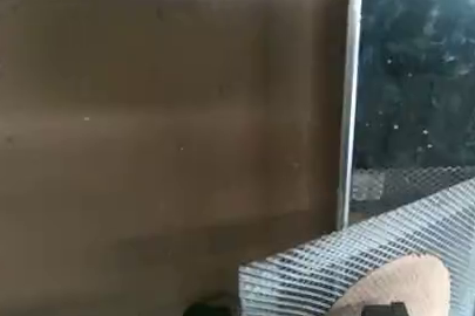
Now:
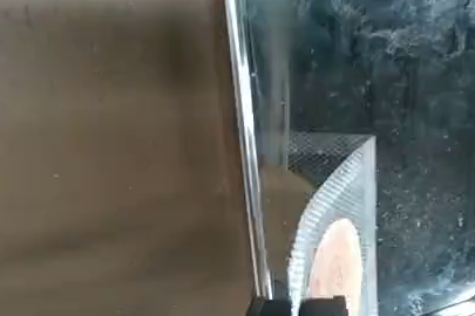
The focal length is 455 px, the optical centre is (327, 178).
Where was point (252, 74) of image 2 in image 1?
[359, 19]
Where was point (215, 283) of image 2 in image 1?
hidden
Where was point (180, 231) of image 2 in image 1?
[242, 219]
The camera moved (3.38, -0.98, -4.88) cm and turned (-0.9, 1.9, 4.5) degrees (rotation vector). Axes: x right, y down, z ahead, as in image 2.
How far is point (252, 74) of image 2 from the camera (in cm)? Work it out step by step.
Match in image 1: (359, 19)
Lens distortion: small
Corrected for the turn = (359, 19) rotated by (0.9, -1.9, -4.5) degrees = (331, 10)
Shift in x = 331 − 252 = 79 px
Pixels from centre = 331 − 327 = 4 px
Depth = (focal length × move right − pixels from centre × move ahead) / shift = (455 × 3.38 − 4 × (-4.88)) / 79 = (1537.9 − (-19.52)) / 79 = 1557.42 / 79 = 19.7 cm
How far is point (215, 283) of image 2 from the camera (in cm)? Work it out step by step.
Match in image 1: hidden, so can't triangulate
Depth ≈ 22.8 cm
